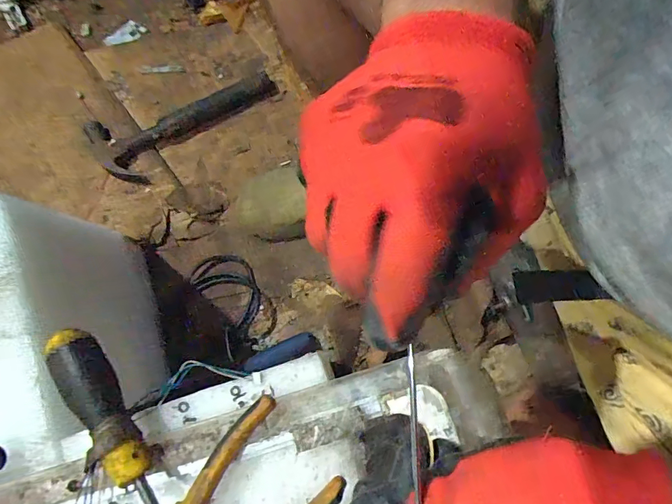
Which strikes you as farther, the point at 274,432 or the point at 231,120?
the point at 231,120

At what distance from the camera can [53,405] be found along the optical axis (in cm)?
33.9

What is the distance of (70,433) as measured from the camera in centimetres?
33.8

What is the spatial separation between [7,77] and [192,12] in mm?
328

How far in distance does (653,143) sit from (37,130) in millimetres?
820

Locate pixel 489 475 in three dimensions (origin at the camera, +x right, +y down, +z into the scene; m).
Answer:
(0.068, 0.099, 0.187)

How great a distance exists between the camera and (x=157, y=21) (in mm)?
763

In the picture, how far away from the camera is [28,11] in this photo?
778 mm

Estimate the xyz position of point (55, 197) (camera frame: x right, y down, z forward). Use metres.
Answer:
(-0.436, -0.085, 0.657)

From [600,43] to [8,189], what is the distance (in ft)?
2.604

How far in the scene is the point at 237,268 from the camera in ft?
2.093

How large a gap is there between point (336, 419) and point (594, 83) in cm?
27.0

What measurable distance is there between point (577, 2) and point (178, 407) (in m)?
0.368

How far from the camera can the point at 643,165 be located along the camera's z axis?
21.6cm

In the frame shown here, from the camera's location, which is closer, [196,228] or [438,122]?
[438,122]

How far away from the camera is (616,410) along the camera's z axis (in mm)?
338

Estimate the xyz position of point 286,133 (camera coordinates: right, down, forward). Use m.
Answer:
(-0.083, -0.200, 0.711)

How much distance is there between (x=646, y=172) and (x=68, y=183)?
2.423 ft

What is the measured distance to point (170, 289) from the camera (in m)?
0.620

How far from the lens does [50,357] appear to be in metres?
0.307

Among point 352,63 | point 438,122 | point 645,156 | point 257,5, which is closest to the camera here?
point 438,122

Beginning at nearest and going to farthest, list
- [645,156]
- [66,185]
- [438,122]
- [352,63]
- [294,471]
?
[438,122], [645,156], [294,471], [352,63], [66,185]

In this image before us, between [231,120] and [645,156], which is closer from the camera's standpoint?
[645,156]
